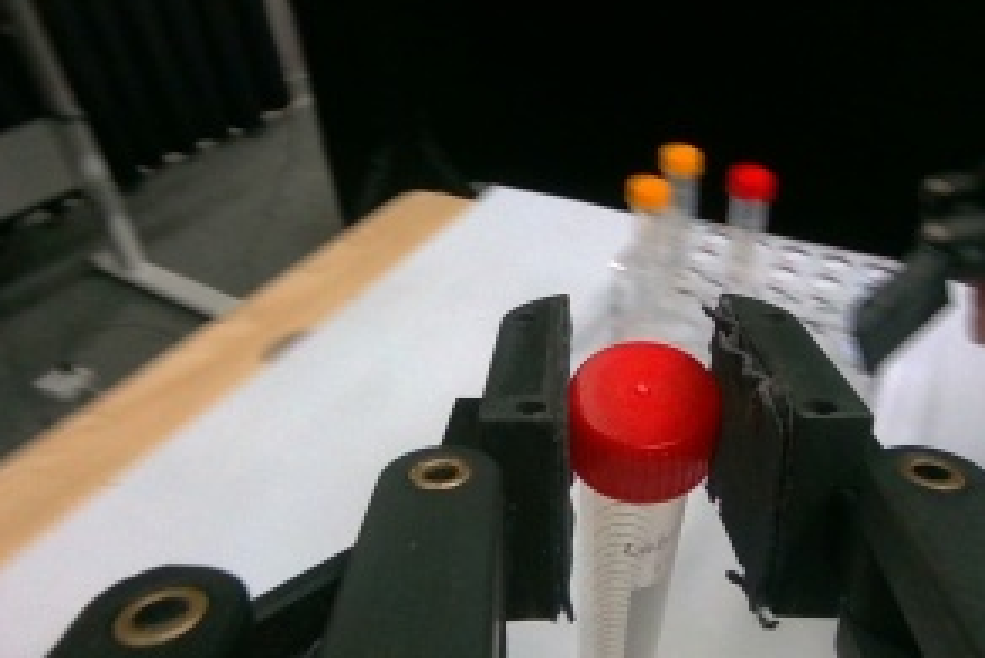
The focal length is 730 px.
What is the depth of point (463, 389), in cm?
44.7
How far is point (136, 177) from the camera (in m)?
2.139
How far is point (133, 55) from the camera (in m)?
2.023
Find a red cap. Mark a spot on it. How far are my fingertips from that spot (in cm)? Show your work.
Where the fingertips would meet: pixel (640, 377), depth ≈ 11.2 cm
Red cap: pixel (645, 403), depth ≈ 9.2 cm
Ahead = object depth - fingertip depth = 9.2 - 11.2 = -2.0 cm
Right of the fingertips ≈ -0.1 cm
Down from the fingertips ≈ 0.2 cm
Total distance = √(ahead² + right² + down²) = √((-2.0)² + (-0.1)² + 0.2²) = 2.0 cm
